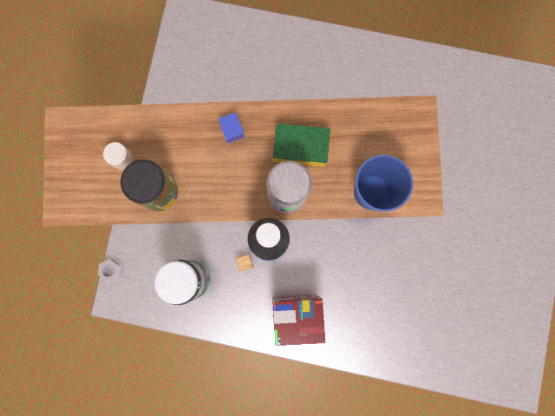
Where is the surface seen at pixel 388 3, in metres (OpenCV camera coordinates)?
(0.392, -0.727, 1.930)

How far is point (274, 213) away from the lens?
35.66 inches

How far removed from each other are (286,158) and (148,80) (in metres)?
0.281

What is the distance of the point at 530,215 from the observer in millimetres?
911

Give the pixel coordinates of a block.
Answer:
(231, 127)

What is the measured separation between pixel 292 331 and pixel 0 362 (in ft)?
4.708

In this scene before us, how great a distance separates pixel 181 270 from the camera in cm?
74.6

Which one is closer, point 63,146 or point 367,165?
point 367,165

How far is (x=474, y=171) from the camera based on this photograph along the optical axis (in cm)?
91.8

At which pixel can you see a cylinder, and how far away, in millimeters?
(117, 155), 873 millimeters

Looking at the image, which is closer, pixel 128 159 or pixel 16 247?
pixel 128 159

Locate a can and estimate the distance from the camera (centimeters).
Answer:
[148,185], 78.5 centimeters

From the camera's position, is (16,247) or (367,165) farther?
(16,247)

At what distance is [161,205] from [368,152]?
1.169 ft

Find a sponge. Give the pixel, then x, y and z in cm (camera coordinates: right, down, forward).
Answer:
[301,144], at (3.9, -10.4, 88.1)

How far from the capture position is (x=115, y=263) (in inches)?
34.52

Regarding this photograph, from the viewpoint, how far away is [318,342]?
76.3cm

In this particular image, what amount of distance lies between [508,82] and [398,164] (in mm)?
281

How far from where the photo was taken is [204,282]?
808 mm

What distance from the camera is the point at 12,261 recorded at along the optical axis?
181.8 centimetres

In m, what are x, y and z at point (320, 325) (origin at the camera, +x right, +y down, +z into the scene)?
(0.061, 0.166, 0.765)
